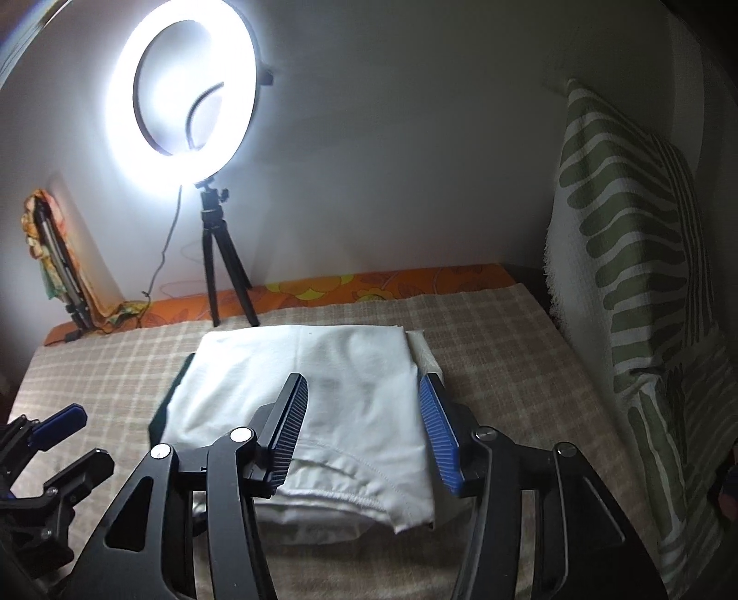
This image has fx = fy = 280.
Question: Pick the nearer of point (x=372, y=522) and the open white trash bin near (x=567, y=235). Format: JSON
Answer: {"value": null}

